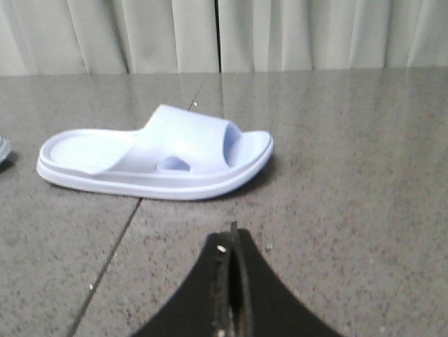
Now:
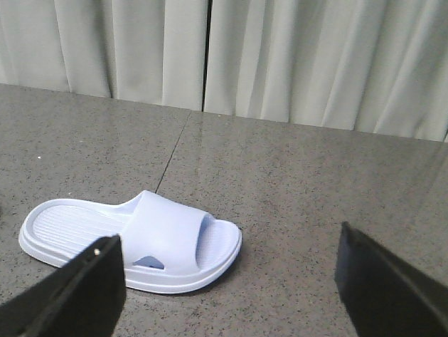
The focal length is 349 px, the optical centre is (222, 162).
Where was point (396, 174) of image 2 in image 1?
[440, 93]
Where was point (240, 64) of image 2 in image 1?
[252, 13]
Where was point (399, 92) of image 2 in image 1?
[428, 16]
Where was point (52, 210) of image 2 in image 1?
[70, 140]
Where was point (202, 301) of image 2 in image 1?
[237, 203]
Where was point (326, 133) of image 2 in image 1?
[355, 73]
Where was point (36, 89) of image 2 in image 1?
[55, 75]
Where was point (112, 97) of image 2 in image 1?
[128, 73]
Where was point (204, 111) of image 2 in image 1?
[222, 72]
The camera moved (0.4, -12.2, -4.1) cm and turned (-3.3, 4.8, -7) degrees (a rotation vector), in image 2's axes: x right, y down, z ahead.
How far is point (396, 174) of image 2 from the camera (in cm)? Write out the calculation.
Same point in image 1: (440, 93)
Lens distortion: small
Without the rotation = (440, 93) rotated by (3.3, -4.8, 7) degrees = (411, 100)
Disparity in y = 100 − 174 = -74 px
Pixels from centre = 100 − 162 = -62 px
Depth = (focal length × move down − pixels from centre × move ahead) ÷ disparity = (349 × (-12.2) − (-62) × (-4.1)) ÷ (-74) = (-4257.8 − 254.2) ÷ (-74) = -4512 ÷ (-74) = 61.0 cm
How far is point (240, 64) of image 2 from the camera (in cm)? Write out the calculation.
Same point in image 1: (252, 13)
Lens distortion: small
Without the rotation = (252, 13) rotated by (3.3, -4.8, 7) degrees = (243, -7)
Disparity in y = -7 − 64 = -71 px
Pixels from centre = -7 − 162 = -169 px
Depth = (focal length × move down − pixels from centre × move ahead) ÷ disparity = (349 × (-12.2) − (-169) × (-4.1)) ÷ (-71) = (-4257.8 − 692.9) ÷ (-71) = -4950.7 ÷ (-71) = 69.7 cm
